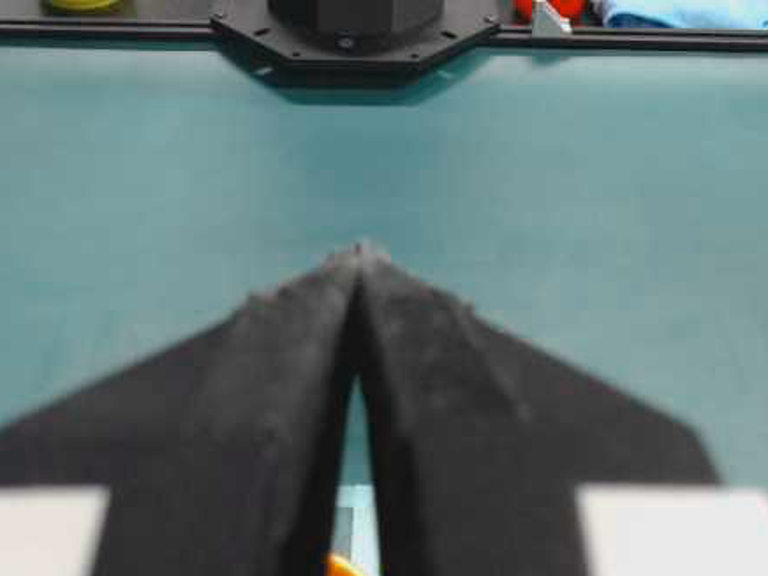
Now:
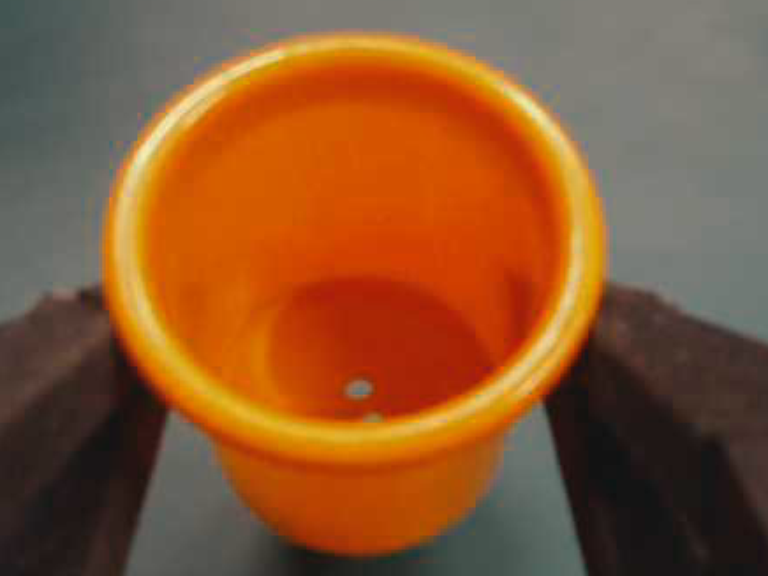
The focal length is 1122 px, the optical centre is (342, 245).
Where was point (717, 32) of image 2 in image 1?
out of view
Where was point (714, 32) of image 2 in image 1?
out of view
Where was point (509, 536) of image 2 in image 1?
out of view
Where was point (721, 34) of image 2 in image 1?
out of view
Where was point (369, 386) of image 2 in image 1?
out of view
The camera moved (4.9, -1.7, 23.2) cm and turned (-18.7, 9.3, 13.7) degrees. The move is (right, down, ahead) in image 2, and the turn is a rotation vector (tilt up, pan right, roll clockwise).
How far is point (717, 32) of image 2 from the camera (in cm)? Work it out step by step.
Same point in image 1: out of view, so can't triangulate
Depth ≈ 24.5 cm
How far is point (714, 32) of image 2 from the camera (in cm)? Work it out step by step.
Same point in image 1: out of view, so can't triangulate
Depth ≈ 24.5 cm
